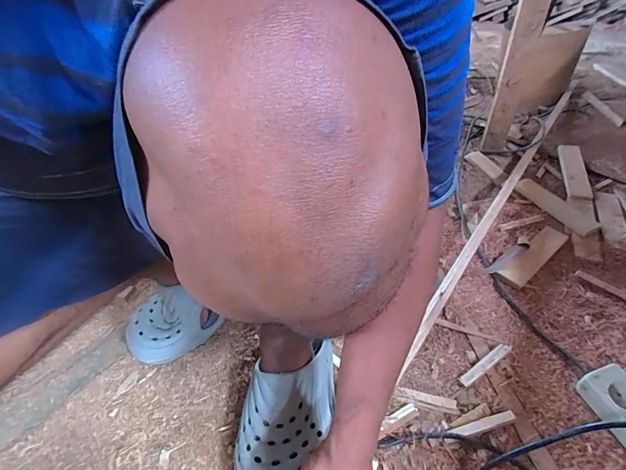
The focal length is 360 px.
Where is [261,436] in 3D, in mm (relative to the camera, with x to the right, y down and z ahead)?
(-63, 248, 447)

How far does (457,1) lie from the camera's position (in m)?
0.192

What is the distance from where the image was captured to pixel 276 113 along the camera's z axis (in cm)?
11.1

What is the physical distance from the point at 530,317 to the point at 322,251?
0.635 metres

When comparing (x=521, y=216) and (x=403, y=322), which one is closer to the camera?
(x=403, y=322)

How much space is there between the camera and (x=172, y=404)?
538 millimetres

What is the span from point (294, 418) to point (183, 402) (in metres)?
0.184

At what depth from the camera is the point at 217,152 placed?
0.114 metres

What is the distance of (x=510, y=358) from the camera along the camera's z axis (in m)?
0.574

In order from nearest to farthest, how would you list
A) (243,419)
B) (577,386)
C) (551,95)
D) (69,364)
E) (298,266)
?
(298,266)
(243,419)
(577,386)
(69,364)
(551,95)

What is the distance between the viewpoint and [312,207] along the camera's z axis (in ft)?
0.402

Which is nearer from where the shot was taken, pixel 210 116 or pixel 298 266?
pixel 210 116

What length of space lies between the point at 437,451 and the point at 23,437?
0.567 meters

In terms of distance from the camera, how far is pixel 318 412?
0.470 metres

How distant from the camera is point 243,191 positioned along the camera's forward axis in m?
0.117

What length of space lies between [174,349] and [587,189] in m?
1.006

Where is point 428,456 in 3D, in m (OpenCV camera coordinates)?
(0.153, 0.293, 0.477)

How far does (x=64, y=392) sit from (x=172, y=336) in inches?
6.85

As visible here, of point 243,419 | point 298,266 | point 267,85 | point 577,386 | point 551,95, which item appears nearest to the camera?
point 267,85

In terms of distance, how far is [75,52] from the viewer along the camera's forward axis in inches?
6.87

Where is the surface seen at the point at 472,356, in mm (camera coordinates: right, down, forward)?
(259, 196, 581)

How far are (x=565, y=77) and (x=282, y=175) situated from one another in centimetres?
165.7

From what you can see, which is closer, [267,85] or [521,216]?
[267,85]
